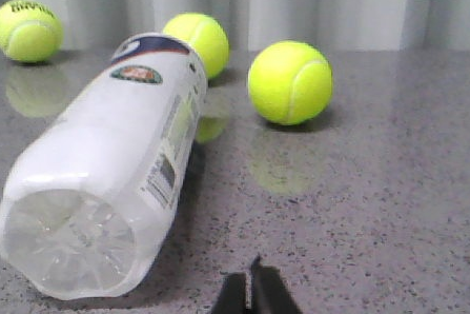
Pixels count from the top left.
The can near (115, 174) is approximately seven centimetres in width.
